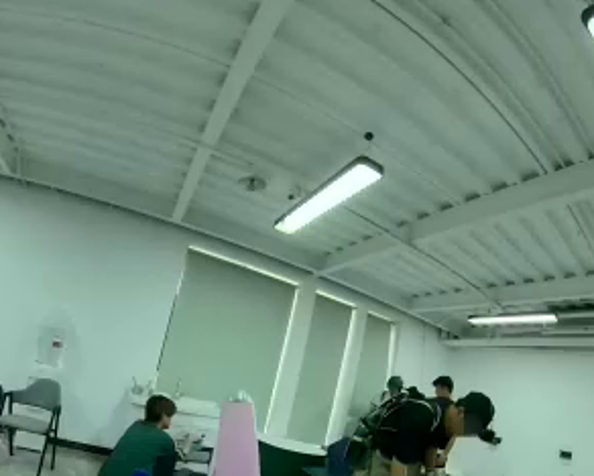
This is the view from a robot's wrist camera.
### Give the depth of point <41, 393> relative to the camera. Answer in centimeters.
186.5 centimeters

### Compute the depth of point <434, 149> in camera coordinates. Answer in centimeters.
214.0 centimeters

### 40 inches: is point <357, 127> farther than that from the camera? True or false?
true

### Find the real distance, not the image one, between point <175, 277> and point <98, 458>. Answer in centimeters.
225.1 centimeters

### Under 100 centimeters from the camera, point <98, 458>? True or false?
false

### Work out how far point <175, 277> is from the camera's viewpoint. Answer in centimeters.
341.9 centimeters

